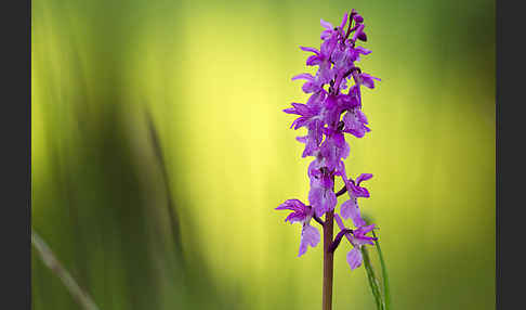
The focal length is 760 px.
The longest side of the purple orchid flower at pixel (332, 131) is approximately 103 millimeters.
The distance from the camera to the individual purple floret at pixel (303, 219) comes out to 313 millimeters.
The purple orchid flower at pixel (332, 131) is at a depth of 307 millimeters.
